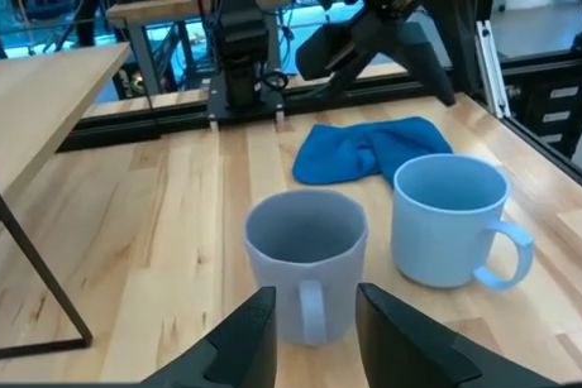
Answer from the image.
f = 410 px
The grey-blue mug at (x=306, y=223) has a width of 77mm.
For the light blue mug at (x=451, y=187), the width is 87mm.
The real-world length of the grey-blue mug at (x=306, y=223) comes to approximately 120mm.
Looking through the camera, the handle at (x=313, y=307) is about 253mm away.
